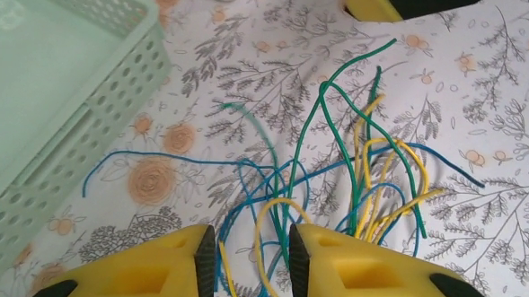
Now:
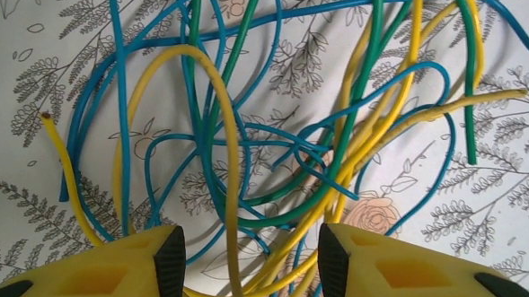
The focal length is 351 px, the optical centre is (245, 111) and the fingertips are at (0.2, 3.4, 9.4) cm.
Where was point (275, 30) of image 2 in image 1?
[307, 184]
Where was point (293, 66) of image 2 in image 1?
[321, 200]
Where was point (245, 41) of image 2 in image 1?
[293, 192]
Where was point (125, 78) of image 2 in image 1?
[240, 221]
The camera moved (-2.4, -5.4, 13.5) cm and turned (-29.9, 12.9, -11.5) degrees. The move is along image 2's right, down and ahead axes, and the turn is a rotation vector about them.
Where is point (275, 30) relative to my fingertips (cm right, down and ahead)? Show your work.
Match in image 1: (307, 184)
Lens distortion: small
With the camera's turn undone = (307, 184) rotated by (29.9, -12.9, 11.5) degrees = (230, 0)
Parallax in x = 230 − 275 = -45 px
Pixels from centre = 230 − 245 = -15 px
Depth = (focal length × move right − pixels from centre × move ahead) ÷ parallax = (351 × (-2.4) − (-15) × 13.5) ÷ (-45) = (-842.4 − (-202.5)) ÷ (-45) = -639.9 ÷ (-45) = 14.2 cm
Right of the camera = (x − centre x) × depth ÷ focal length = (275 − 245) × 14.2 ÷ 351 = 1.2 cm
Down from the camera = (y − centre y) × depth ÷ focal length = (30 − 111) × 14.2 ÷ 351 = -3.3 cm
Offset = (right, down, depth) − fingertips = (1.2, -3.3, 14.2) − (0.2, 3.4, 9.4) = (1.0, -6.7, 4.8) cm
Would the fingertips close on that exact spot? no
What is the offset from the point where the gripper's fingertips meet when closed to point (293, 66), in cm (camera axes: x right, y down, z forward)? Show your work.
Match in image 1: (321, 200)
Lens distortion: small
With the camera's turn undone = (321, 200) rotated by (29.9, -12.9, 11.5) degrees = (239, 18)
Parallax in x = 239 − 293 = -54 px
Pixels from centre = 239 − 245 = -6 px
Depth = (focal length × move right − pixels from centre × move ahead) ÷ parallax = (351 × (-2.4) − (-6) × 13.5) ÷ (-54) = (-842.4 − (-81)) ÷ (-54) = -761.4 ÷ (-54) = 14.1 cm
Right of the camera = (x − centre x) × depth ÷ focal length = (293 − 245) × 14.1 ÷ 351 = 1.9 cm
Down from the camera = (y − centre y) × depth ÷ focal length = (66 − 111) × 14.1 ÷ 351 = -1.8 cm
Offset = (right, down, depth) − fingertips = (1.9, -1.8, 14.1) − (0.2, 3.4, 9.4) = (1.7, -5.2, 4.7) cm
Would the fingertips close on that exact spot? no
